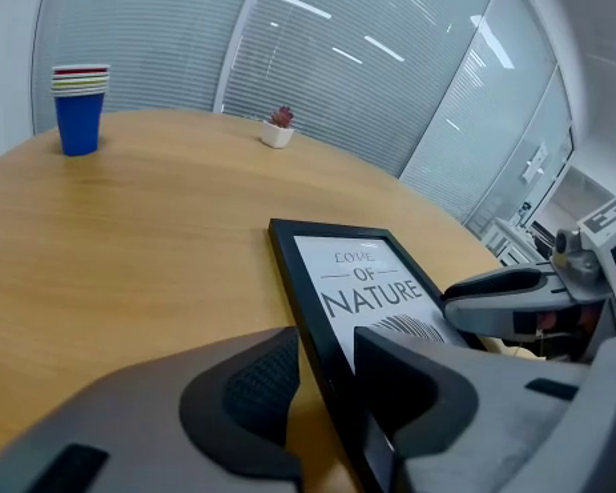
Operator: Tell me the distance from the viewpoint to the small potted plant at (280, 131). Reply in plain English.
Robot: Along the camera's viewing axis, the small potted plant at (280, 131) is 37.5 centimeters out.
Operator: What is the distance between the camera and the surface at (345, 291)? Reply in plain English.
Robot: In this image, the depth of the surface at (345, 291) is roughly 14.8 centimeters.
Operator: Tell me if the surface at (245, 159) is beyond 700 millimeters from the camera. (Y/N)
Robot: N.
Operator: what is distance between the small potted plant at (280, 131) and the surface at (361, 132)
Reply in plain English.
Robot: Measured point to point, the small potted plant at (280, 131) and the surface at (361, 132) are 78.1 centimeters apart.
